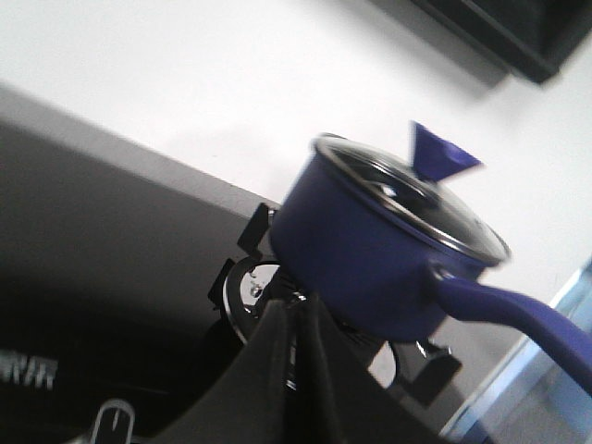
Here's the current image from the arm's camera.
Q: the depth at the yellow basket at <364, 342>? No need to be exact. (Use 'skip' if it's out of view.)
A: skip
Q: Is it the pot at <369, 251> or pixel <402, 54> that's closer to the camera? (Use 'skip' if it's out of view.)
A: the pot at <369, 251>
Q: How distant is pixel <412, 108> from pixel <479, 264>? No need to be exact.
A: 361 mm
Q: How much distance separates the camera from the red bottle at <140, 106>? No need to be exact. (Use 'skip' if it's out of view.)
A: skip
